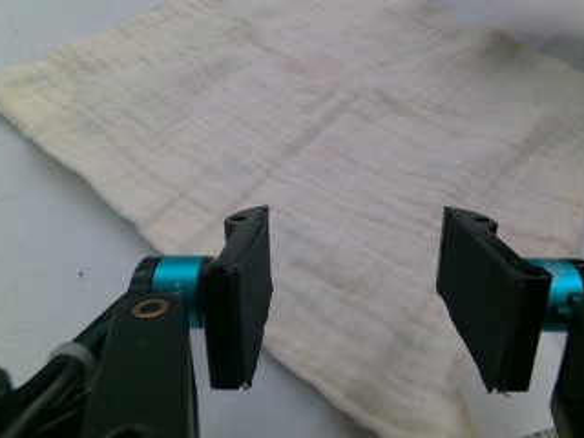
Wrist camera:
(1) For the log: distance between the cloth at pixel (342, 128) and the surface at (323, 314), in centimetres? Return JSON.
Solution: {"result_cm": 11.2}
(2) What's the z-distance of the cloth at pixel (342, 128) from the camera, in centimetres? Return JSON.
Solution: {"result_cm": 21.9}
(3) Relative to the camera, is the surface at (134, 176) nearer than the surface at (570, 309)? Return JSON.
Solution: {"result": false}
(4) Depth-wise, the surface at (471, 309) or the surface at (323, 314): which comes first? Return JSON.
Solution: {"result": "surface at (471, 309)"}
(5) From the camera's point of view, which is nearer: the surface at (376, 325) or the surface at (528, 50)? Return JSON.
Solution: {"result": "surface at (376, 325)"}
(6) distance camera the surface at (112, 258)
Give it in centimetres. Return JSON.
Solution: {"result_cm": 16.0}
